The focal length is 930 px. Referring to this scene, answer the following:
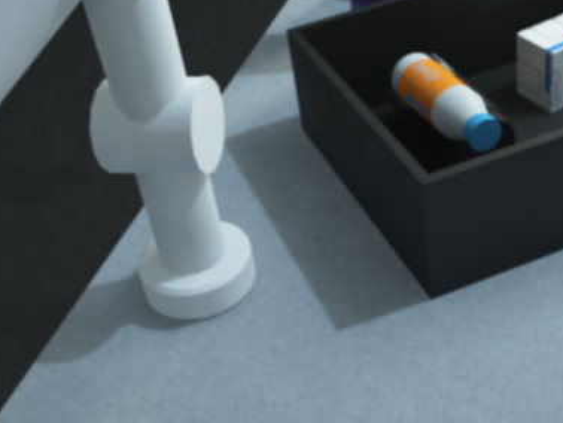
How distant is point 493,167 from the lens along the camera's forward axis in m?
0.715

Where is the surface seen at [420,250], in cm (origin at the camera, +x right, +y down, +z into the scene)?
(11.3, 3.2, 75.7)

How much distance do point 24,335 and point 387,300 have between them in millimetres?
1290

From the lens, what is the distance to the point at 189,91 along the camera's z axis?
692 mm

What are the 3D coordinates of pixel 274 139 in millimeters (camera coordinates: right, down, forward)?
(-7, -77, 996)

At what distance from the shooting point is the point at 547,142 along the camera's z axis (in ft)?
2.363

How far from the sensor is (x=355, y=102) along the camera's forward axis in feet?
2.641

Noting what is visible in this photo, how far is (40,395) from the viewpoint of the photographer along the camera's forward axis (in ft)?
2.476

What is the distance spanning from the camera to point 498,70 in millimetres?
1034

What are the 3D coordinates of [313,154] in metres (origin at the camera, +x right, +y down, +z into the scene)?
(0.033, -0.059, 0.963)

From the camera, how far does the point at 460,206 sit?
0.726 metres

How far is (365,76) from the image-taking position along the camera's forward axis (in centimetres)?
98.4

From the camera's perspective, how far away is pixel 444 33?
98.8 cm
